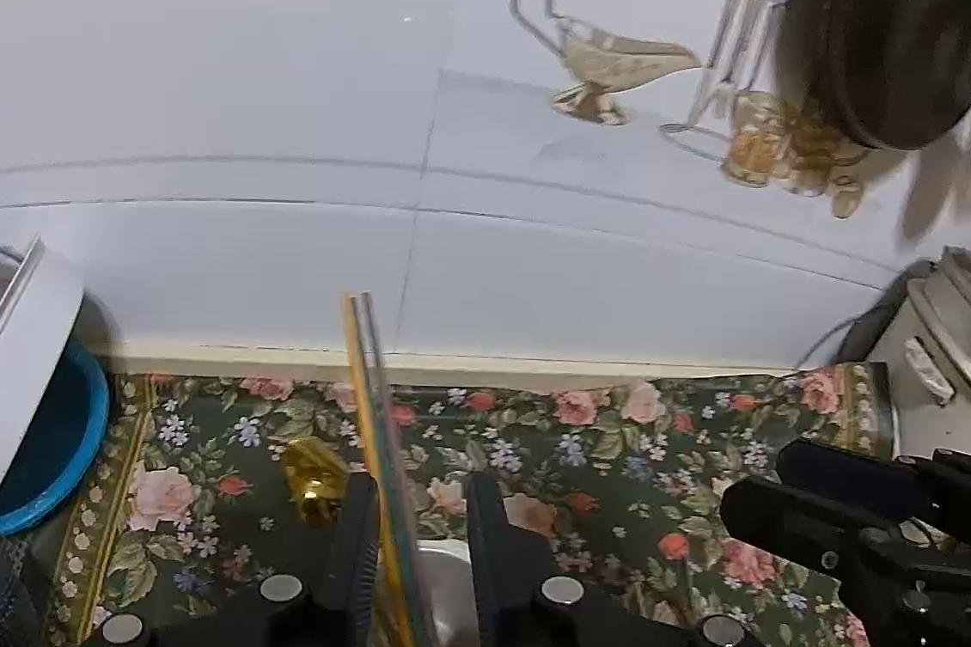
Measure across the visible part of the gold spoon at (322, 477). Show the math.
Physical size ≈ 3.0 cm
Edges: (287, 488), (348, 469)
Apparent size = √((348 - 287)² + (488 - 469)²) = 64 px
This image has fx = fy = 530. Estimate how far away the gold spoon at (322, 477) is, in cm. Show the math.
Distance = focal length · physical size / apparent size = 530 · 3.0 / 64 = 24.8 cm
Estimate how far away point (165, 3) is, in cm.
22.4
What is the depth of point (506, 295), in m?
0.400
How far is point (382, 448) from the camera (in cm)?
23.2
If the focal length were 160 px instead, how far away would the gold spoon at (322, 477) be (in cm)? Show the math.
Distance = focal length · physical size / apparent size = 160 · 3.0 / 64 = 7.5 cm
